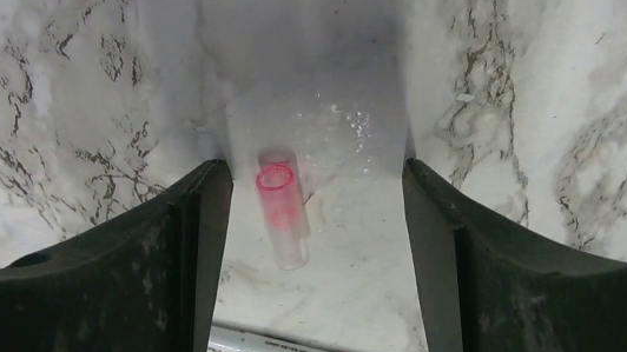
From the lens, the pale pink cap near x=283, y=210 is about 0.16 m away.
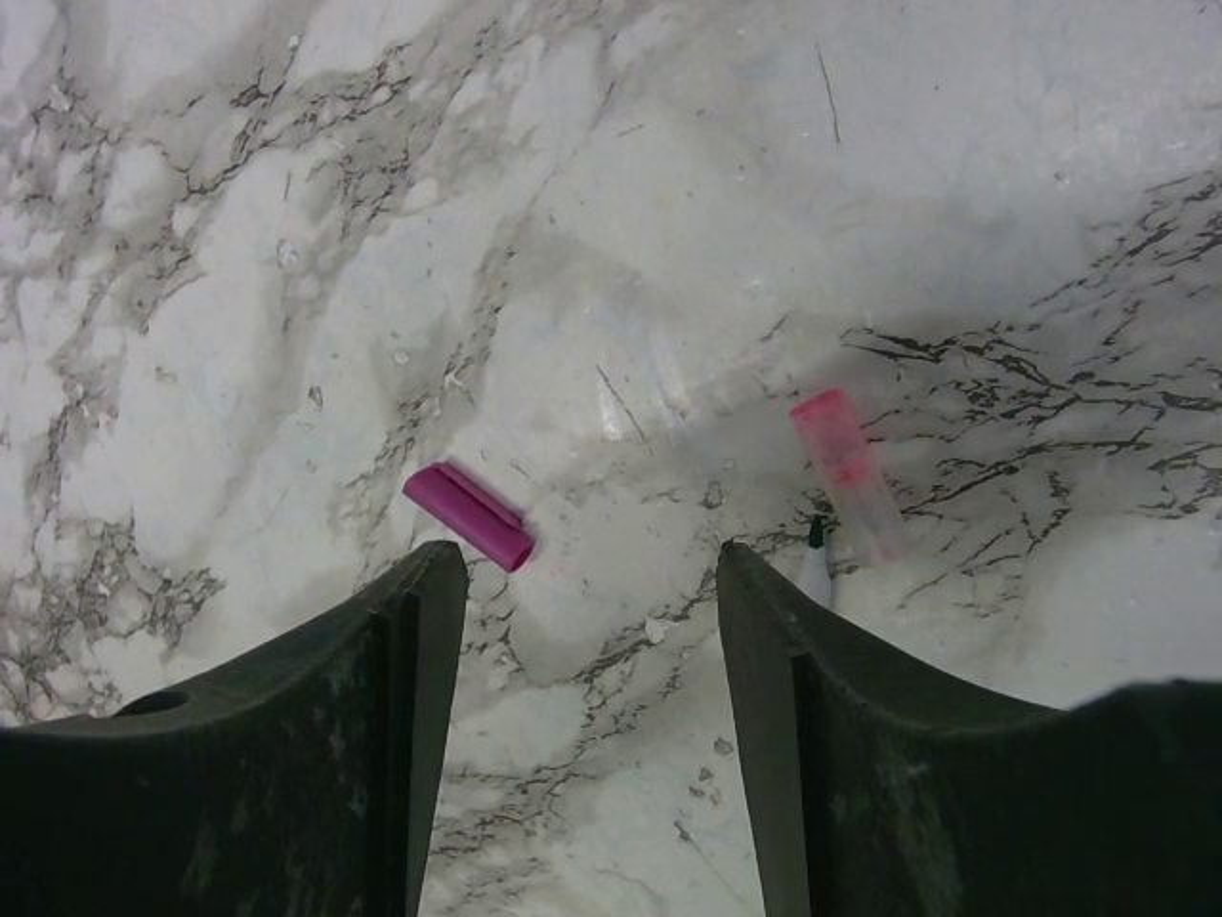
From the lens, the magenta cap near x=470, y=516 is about 0.22 m away.
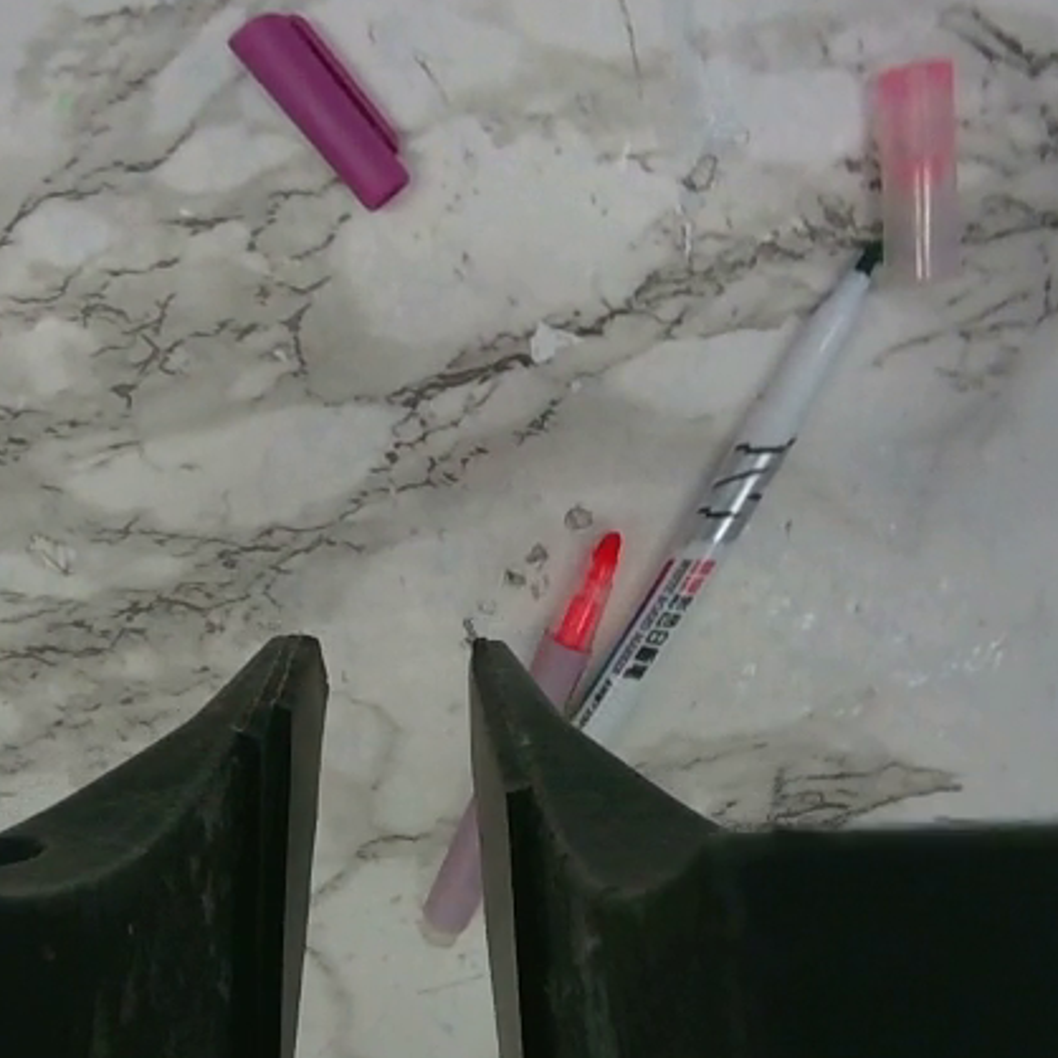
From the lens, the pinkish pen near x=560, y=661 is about 0.21 m away.
